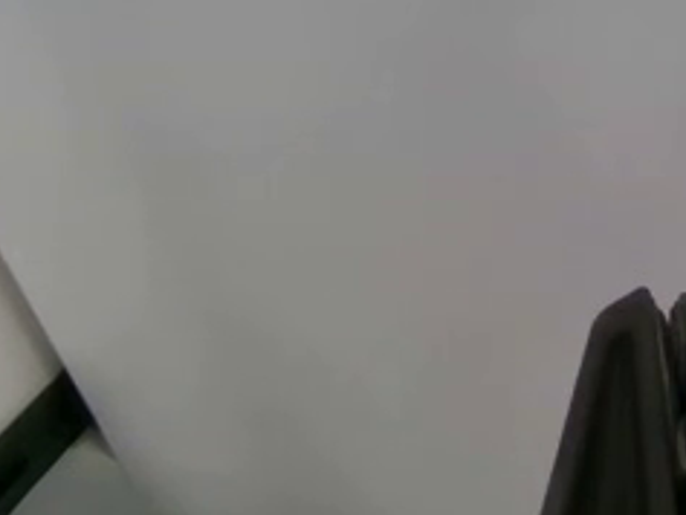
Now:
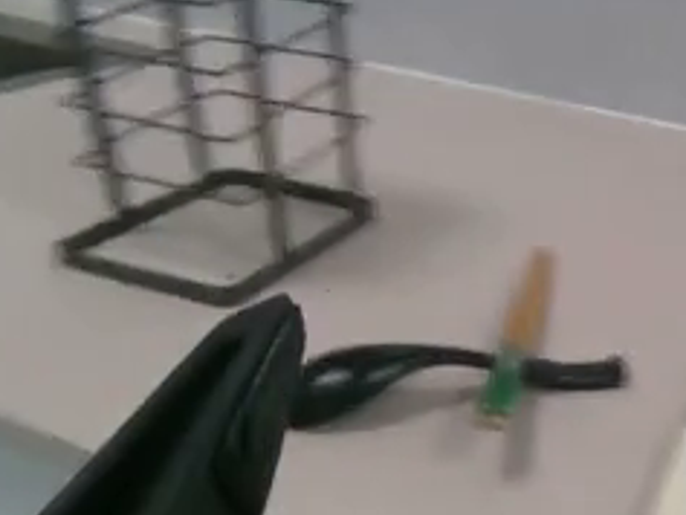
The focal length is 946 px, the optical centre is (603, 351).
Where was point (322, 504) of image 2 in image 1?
out of view
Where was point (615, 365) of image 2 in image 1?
out of view
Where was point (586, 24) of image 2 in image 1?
out of view
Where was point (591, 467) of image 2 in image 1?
out of view
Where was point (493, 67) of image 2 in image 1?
out of view
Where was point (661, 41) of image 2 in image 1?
out of view
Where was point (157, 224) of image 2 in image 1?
out of view
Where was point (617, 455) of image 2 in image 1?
out of view
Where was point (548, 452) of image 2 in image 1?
out of view
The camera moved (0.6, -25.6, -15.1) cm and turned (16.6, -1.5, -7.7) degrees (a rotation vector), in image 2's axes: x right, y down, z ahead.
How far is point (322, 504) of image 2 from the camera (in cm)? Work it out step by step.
Same point in image 1: out of view, so can't triangulate
Depth by eye ≈ 37.7 cm
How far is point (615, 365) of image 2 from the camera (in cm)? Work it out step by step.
Same point in image 1: out of view, so can't triangulate
Depth by eye ≈ 46.2 cm
